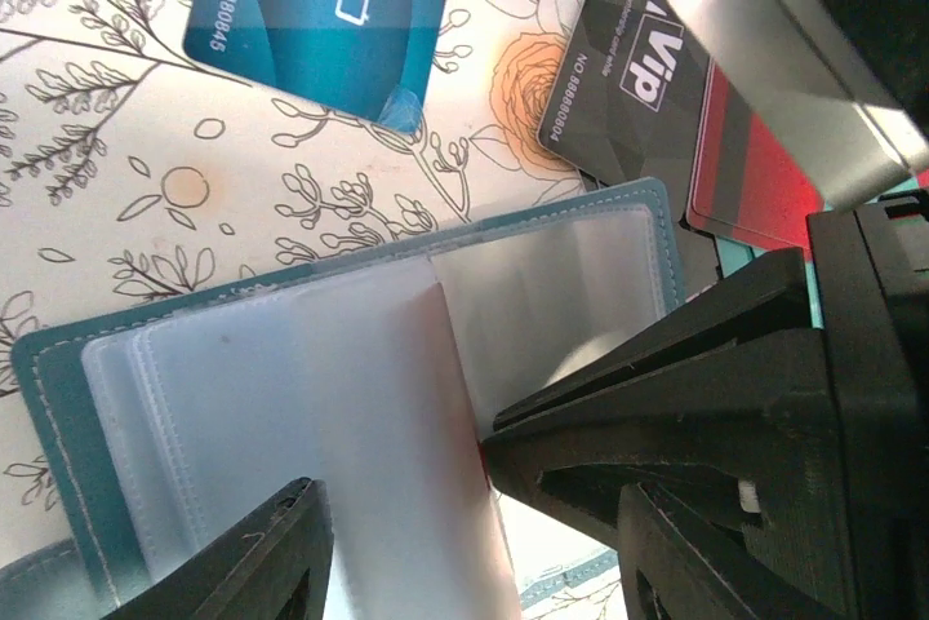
- Would moving the gripper to the right take it away from the teal card at [318, 44]?
[A] Yes [B] No
- [A]
- To put the teal card at [318, 44] where the black card at [626, 91] is, should it go right or left in the photo?
[A] right [B] left
- [A]
